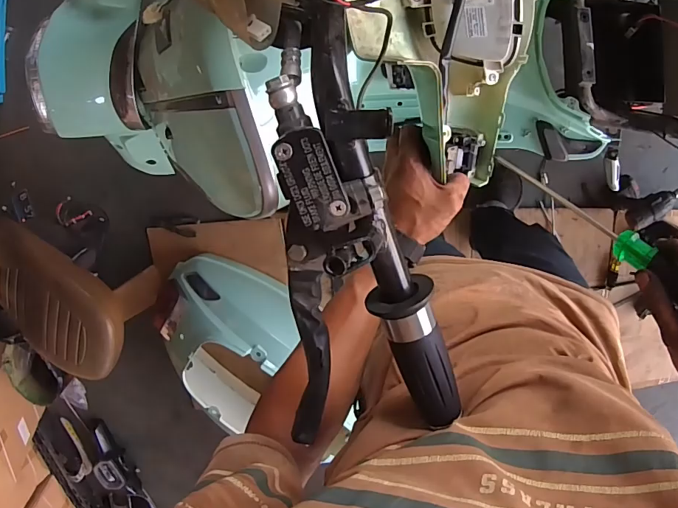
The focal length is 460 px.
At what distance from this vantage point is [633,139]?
122.4 centimetres

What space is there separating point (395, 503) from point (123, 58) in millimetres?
521

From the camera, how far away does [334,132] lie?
24.3 centimetres

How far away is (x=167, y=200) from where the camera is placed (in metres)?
1.42

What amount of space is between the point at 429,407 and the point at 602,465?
0.425ft

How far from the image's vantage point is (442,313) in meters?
0.45

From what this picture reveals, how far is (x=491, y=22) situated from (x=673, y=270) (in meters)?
0.29

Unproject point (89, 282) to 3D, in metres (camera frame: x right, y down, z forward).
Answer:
(-0.635, 0.065, 1.026)

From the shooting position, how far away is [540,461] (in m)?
0.25

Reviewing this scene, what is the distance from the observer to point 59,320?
1019mm

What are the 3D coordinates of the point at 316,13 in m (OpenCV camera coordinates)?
(-0.020, -0.157, 0.269)

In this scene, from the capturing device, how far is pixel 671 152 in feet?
3.96

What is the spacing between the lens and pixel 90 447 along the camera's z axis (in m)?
1.79

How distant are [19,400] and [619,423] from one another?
205.7 centimetres

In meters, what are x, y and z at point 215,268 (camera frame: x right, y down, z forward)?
(-0.377, 0.043, 1.348)

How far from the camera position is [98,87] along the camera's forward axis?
482 mm
